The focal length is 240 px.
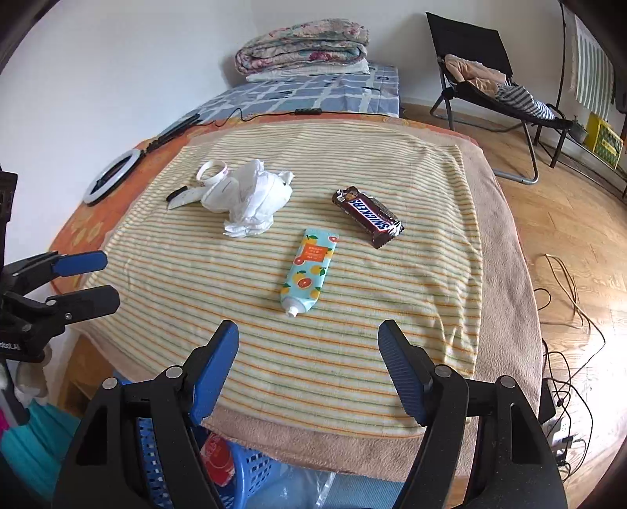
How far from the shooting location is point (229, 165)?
0.377m

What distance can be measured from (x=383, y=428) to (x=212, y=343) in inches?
5.72

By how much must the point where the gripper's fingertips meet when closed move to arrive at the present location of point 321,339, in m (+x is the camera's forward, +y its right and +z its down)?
(0.066, 0.011, 0.030)

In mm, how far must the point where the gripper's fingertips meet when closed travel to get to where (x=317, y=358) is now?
74

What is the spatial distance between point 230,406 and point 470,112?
76.25 inches

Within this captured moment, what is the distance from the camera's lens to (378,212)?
256 mm

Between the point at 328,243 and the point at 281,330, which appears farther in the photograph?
the point at 328,243

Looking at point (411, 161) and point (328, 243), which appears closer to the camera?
point (328, 243)

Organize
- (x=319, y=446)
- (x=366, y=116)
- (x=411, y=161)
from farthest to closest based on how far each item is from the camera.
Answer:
(x=366, y=116) → (x=411, y=161) → (x=319, y=446)

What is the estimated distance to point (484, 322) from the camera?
17.9cm

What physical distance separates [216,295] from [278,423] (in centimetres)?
13.9

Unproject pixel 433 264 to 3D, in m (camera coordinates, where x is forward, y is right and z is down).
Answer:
(0.221, 0.127, 0.004)

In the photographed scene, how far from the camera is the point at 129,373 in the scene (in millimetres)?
189

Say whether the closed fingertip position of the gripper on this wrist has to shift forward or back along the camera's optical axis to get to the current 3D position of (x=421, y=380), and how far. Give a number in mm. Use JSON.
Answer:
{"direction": "back", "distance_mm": 63}

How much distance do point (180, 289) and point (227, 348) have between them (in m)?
0.183

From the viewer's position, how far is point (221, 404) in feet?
0.553

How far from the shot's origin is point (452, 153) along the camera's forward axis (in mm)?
335

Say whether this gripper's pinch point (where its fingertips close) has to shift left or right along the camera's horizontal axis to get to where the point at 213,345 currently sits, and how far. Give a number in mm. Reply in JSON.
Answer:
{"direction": "left", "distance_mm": 40}

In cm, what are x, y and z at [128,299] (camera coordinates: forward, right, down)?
(24.9, -23.5, 5.1)

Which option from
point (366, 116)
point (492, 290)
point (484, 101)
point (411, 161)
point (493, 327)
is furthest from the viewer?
point (484, 101)

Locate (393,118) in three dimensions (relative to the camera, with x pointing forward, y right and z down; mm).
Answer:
(478, 203, -337)

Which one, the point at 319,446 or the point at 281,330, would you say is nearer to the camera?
the point at 319,446

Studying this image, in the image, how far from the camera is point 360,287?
216 millimetres

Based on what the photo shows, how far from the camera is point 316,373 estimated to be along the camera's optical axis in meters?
0.180

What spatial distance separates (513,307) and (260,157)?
16.56 inches

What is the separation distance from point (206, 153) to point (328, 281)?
376mm

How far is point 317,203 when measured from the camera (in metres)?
0.290
